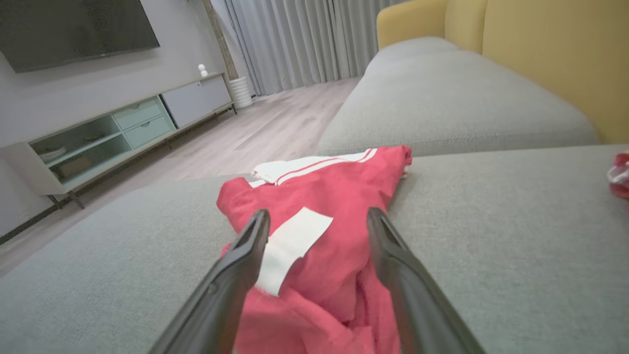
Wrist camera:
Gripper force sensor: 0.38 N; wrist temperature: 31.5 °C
Compute the depth of the garment at <333, 196> in camera coordinates. (Unit: m) Leave out the unit.
Answer: 0.216
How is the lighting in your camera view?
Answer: The room is evenly lit with soft, bright light.
Using depth, how far is the garment at <333, 196> from the point at <94, 59>, in m? Leave out the unit.
Answer: 2.660
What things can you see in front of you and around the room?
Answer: Red cloth, sofa, TV, cabinet, curtains, potted plant
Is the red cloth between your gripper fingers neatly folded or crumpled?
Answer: Crumpled
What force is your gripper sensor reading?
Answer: 0.38 N
Tell me which of the point at <475, 176> and the point at <285, 88> is more distant from the lens.
Answer: point at <285, 88>
Which one is less deep in the scene, the point at <94, 59> or the point at <361, 28>?
Answer: point at <94, 59>
